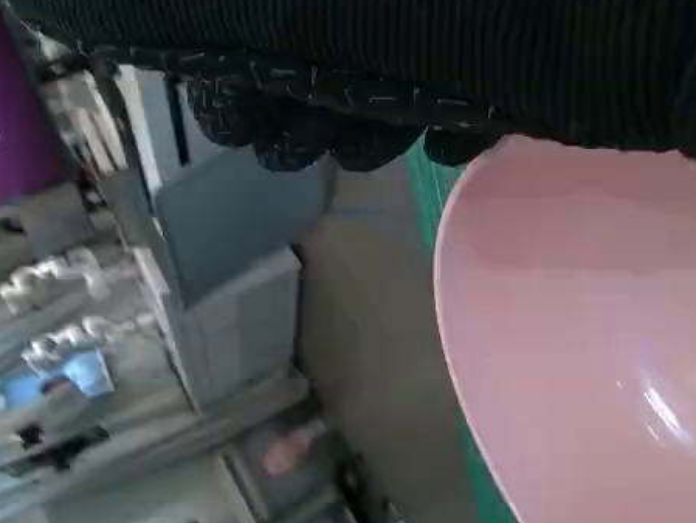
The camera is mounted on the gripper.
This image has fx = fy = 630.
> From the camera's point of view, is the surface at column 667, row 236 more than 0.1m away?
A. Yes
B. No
A
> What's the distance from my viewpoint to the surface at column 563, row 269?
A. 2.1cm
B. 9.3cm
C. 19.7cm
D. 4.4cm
C
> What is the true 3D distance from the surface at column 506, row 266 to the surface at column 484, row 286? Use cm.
1.2cm.
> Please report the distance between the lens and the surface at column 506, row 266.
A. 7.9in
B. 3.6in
A
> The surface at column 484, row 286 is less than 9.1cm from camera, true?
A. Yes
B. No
B
